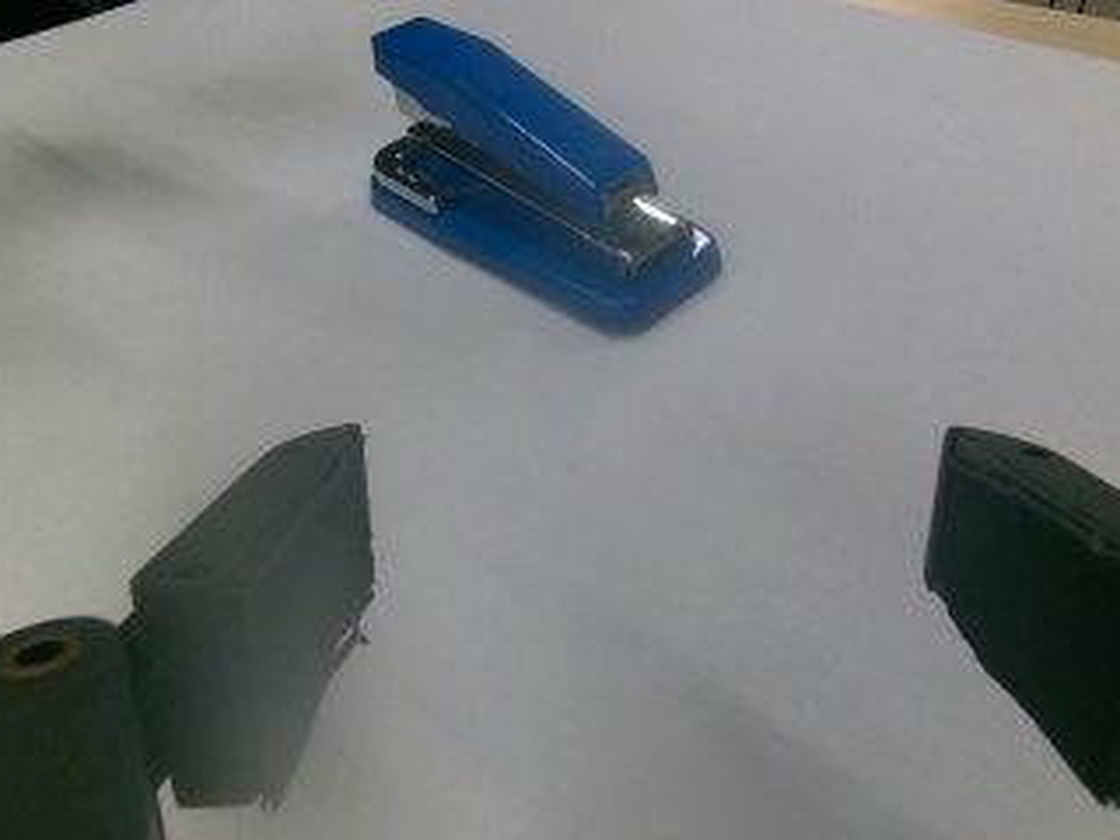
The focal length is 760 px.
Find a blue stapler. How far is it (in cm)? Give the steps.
Pixel: (512, 180)
Endpoints: (470, 257), (577, 110)
Apparent size = √((577 − 470)² + (257 − 110)²) = 182 px
Actual size ≈ 5.6 cm
Distance from the camera = focal length × actual size ÷ apparent size = 760 × 5.6 ÷ 182 = 23.4 cm
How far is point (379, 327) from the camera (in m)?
0.23
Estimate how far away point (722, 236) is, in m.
0.25
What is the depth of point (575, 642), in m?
0.16
